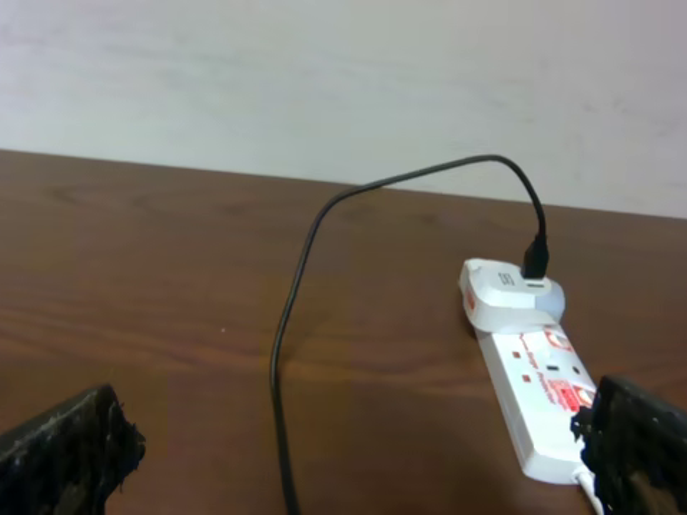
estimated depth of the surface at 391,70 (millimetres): 542
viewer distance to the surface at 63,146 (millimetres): 598
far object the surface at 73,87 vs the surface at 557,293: surface at 73,87
